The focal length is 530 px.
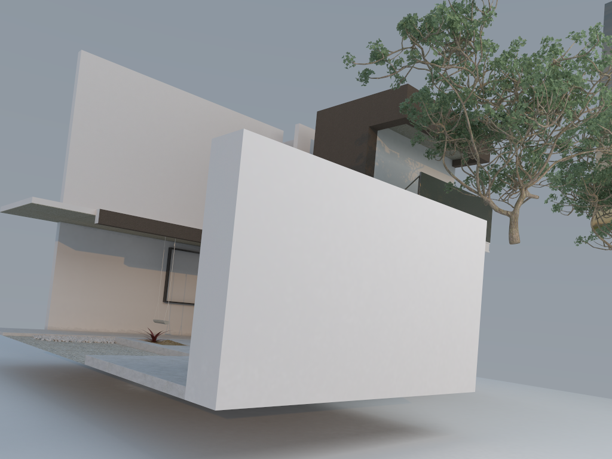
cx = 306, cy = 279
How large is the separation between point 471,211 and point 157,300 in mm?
7704

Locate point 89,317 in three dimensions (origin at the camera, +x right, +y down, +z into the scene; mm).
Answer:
(-4564, 796, 11146)

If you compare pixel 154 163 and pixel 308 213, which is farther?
pixel 154 163

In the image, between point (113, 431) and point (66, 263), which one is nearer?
point (113, 431)

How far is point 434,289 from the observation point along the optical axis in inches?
255

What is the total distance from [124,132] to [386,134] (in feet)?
19.3

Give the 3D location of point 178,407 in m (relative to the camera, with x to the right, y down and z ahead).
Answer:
(-1.80, 1.82, 7.46)

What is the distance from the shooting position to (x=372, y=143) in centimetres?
1187

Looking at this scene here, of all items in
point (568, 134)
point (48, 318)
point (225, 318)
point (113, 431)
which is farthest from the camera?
point (48, 318)

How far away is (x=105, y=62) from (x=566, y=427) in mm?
11454

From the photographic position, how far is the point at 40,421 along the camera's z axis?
5986 mm

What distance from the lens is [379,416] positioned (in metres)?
8.19

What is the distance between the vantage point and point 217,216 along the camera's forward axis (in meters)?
4.61

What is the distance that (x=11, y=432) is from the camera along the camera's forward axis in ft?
17.8

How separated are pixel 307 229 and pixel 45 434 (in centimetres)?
347

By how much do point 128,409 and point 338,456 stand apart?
309 cm

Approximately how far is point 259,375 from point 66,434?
95.6 inches

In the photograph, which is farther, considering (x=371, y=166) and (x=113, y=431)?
(x=371, y=166)

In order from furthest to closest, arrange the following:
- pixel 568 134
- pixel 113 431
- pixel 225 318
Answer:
pixel 568 134 > pixel 113 431 > pixel 225 318

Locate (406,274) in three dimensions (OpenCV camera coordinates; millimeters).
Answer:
(1158, -55, 6066)

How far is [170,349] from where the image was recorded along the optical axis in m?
8.12

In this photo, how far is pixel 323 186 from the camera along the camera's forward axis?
5.11 meters

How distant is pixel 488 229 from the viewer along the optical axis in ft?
43.4
